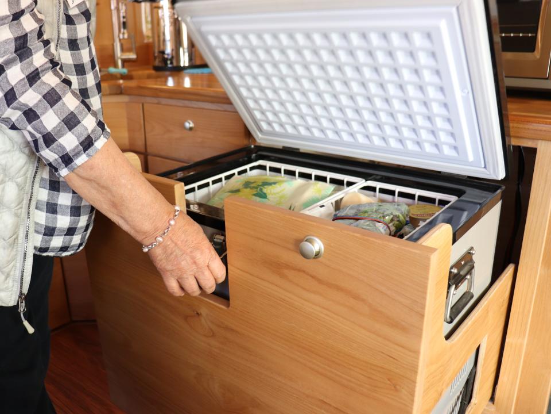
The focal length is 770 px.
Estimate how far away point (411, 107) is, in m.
1.179
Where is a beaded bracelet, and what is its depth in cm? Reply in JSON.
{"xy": [163, 233], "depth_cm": 108.2}
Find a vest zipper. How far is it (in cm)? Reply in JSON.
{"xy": [26, 248], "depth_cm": 109.6}
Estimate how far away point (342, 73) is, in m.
1.195
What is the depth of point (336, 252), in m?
0.993
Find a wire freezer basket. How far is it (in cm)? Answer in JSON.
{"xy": [271, 170], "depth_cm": 148.0}
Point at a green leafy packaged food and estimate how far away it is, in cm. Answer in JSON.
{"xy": [274, 191], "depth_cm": 133.1}
